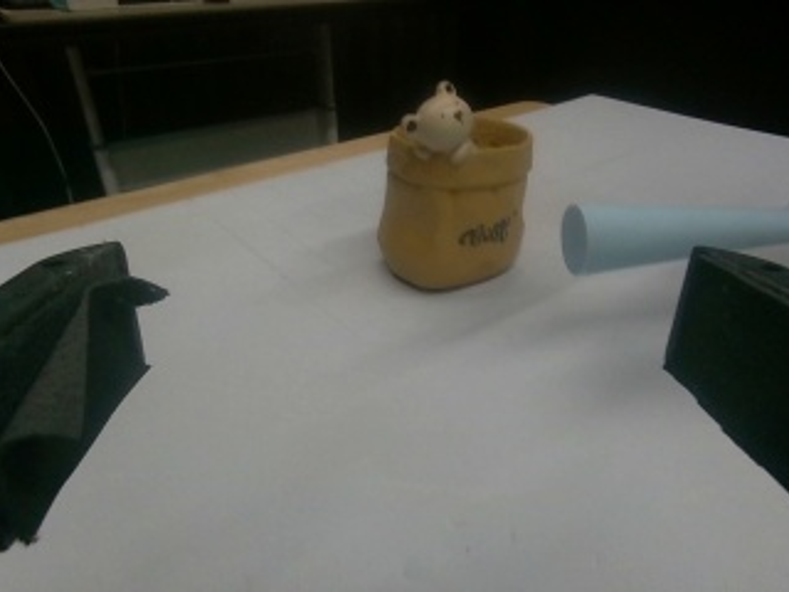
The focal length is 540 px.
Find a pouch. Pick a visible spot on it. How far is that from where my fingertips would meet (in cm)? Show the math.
Where the fingertips would meet: at (401, 273), depth ~ 10.8 cm
Pouch: at (459, 208), depth ~ 37.3 cm
Forward = object depth - fingertip depth = 37.3 - 10.8 = 26.5 cm
Right of the fingertips ~ 5.3 cm
Down from the fingertips ~ -5.7 cm
Total distance = sqrt(forward**2 + right**2 + down**2) = sqrt(26.5**2 + 5.3**2 + (-5.7)**2) = 27.6 cm
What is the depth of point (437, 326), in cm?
34.7
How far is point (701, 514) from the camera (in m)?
0.231
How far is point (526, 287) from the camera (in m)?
0.385
